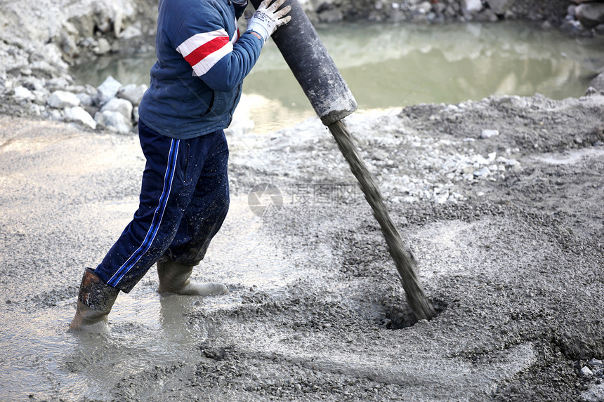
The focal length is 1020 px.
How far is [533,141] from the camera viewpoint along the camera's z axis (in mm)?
9266

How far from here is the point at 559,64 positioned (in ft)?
53.7

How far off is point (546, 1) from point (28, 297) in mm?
17086

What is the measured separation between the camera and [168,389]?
162 inches

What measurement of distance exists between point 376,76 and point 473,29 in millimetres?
5431

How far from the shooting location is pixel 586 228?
254 inches

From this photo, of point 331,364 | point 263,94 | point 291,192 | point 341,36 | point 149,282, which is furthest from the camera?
point 341,36

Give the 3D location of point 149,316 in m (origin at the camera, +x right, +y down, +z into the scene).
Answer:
(-0.77, 0.59, 5.15)

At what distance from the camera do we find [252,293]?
559 centimetres

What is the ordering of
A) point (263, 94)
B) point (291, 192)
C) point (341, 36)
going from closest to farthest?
point (291, 192) < point (263, 94) < point (341, 36)

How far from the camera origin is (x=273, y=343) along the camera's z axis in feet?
15.6

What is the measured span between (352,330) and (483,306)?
2.14ft

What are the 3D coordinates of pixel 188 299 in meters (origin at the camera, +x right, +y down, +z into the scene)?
(-0.61, 0.53, 5.44)

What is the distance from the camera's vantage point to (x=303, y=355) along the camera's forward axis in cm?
455

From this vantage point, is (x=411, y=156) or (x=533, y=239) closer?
(x=533, y=239)

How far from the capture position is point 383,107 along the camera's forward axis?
507 inches

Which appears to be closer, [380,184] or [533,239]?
[533,239]

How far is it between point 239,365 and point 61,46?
12.4 m

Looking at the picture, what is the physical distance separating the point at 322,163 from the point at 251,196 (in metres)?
1.25

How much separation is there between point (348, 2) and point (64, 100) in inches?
441

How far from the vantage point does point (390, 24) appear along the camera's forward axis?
20859 millimetres

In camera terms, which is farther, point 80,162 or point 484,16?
point 484,16

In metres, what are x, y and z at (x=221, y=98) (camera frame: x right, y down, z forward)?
(-0.35, -0.44, 4.41)
